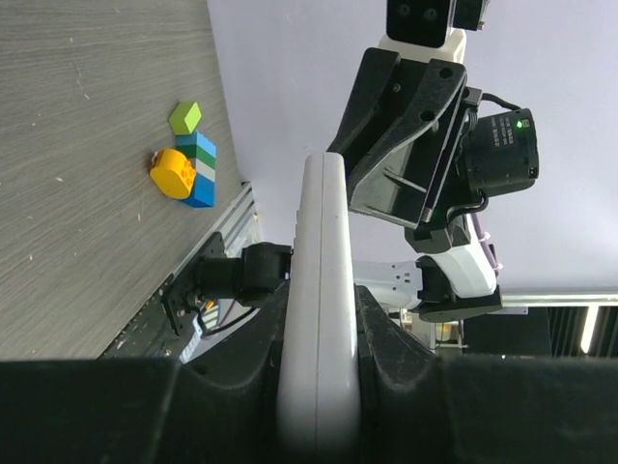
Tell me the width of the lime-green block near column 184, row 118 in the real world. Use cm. about 4.4 cm
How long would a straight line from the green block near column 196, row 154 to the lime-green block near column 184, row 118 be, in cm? about 5.0 cm
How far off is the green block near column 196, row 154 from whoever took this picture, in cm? about 58.4 cm
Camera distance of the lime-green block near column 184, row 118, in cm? about 57.2 cm
